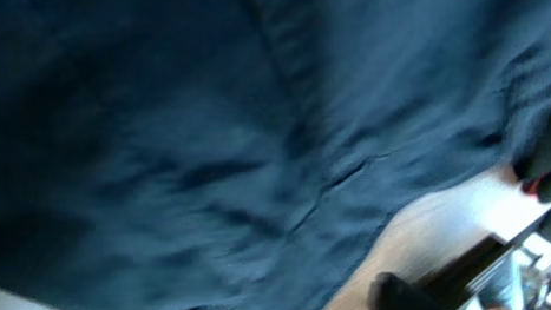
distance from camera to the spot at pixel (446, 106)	163 millimeters
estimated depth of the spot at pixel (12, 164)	68 millimeters
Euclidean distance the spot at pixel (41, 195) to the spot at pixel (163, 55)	37 millimeters
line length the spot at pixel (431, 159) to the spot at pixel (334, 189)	68 millimeters
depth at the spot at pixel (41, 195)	73 millimeters
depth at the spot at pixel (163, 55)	76 millimeters
